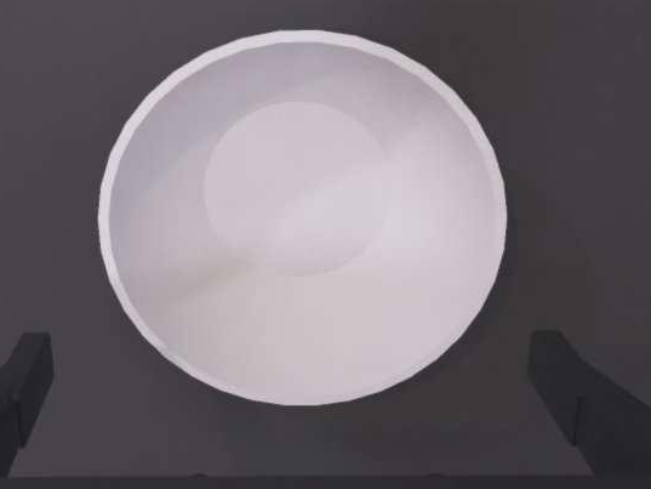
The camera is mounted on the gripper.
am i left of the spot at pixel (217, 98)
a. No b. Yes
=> a
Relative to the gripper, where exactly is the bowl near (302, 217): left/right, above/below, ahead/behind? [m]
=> right: 0.009 metres / up: 0.001 metres / forward: 0.083 metres
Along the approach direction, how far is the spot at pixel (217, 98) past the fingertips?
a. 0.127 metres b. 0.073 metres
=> b
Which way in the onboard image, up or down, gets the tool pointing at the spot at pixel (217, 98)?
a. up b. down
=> a
